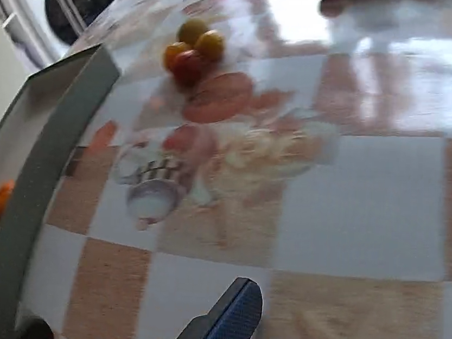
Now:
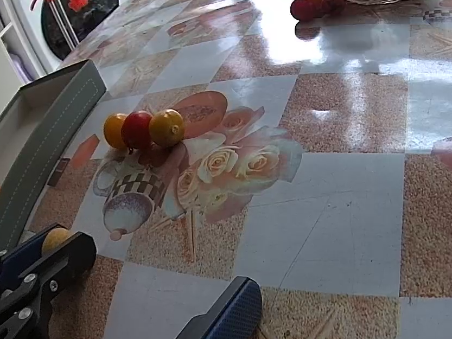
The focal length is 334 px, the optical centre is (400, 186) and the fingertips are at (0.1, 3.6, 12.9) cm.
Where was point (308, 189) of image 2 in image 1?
[347, 173]
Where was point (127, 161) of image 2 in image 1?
[150, 147]
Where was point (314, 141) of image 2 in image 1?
[349, 123]
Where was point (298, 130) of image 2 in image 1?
[332, 112]
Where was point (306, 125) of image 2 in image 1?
[339, 106]
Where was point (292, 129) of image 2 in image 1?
[325, 111]
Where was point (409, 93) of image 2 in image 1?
[443, 75]
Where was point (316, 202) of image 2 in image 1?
[356, 186]
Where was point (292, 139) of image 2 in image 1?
[327, 122]
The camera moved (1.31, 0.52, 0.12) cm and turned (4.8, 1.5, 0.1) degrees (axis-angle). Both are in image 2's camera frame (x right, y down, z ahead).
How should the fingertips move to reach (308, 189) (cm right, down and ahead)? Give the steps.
In image 1: (347, 173)
Lens distortion: small
Without the rotation = (347, 173) rotated by (-4.8, -1.5, -0.1) degrees = (338, 201)
Disparity in x = 338 - 308 = 30 px
Pixels from centre = 338 - 400 = -62 px
Depth = (focal length × move right - pixels from centre × move ahead) / disparity = (334 × 1.31 - (-62) × 0.12) / 30 = (437.54 - (-7.44)) / 30 = 444.98 / 30 = 14.8 cm
Right of the camera = (x - centre x) × depth / focal length = (308 - 400) × 14.8 / 334 = -4.1 cm
Down from the camera = (y - centre y) × depth / focal length = (189 - 186) × 14.8 / 334 = 0.1 cm
From the fingertips = (right, down, depth) - fingertips = (-4.1, 0.1, 14.8) - (0.1, 3.6, 12.9) = (-4.2, -3.5, 1.9) cm
Between the fingers? no
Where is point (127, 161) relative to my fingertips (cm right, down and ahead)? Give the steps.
In image 1: (150, 147)
Lens distortion: too large to triangulate
Depth by eye ≈ 15.3 cm
Right of the camera ≈ -16.7 cm
Down from the camera ≈ -1.5 cm
From the fingertips = (right, down, depth) - fingertips = (-16.7, -1.5, 15.3) - (0.1, 3.6, 12.9) = (-16.8, -5.1, 2.4) cm
Between the fingers? no
